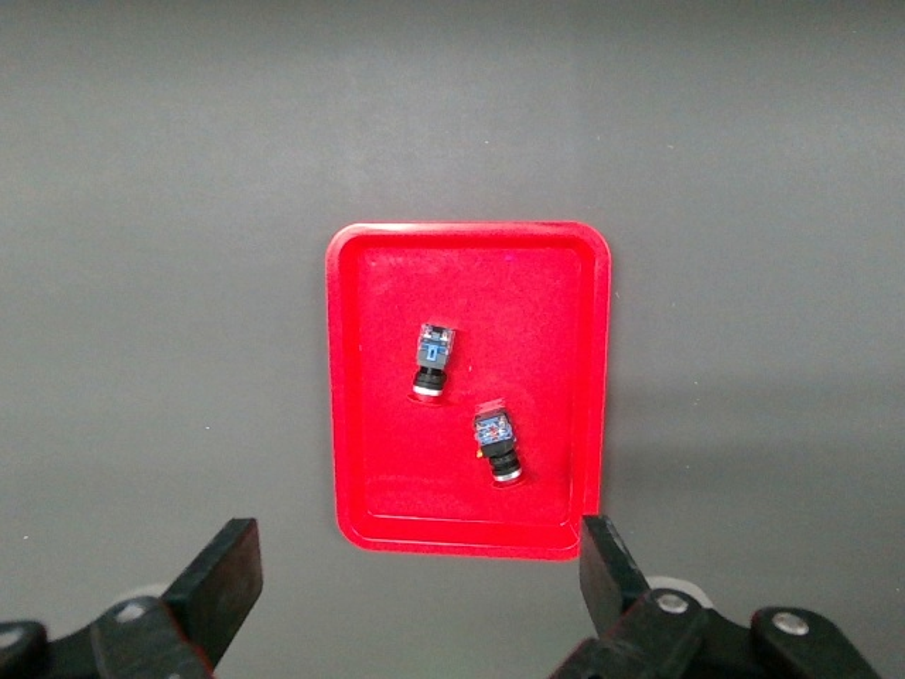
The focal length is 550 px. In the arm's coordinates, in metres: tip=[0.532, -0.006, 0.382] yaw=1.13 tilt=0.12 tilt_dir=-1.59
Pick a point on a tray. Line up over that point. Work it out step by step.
Tray: at (519, 289)
Going straight down, the gripper lands at: (491, 353)
Offset right in the image ≈ 0.029 m
Offset up in the image ≈ 0.063 m
Image right, in the arm's axes = (cos(yaw), sin(yaw)) = (cos(1.13), sin(1.13)) = (0.427, 0.904)
Image up, in the arm's axes = (-sin(yaw), cos(yaw)) = (-0.904, 0.427)
Move = offset right * image right + offset up * image up = 0.029 * (0.427, 0.904) + 0.063 * (-0.904, 0.427) = (-0.045, 0.053) m
New position = tip + move = (0.532, -0.006) + (-0.045, 0.053) = (0.487, 0.047) m
Distance to move = sqrt((-0.045)^2 + 0.053^2) = 0.070 m
Already lined up (within 0.02 m)? 0.070 >= 0.02, so no
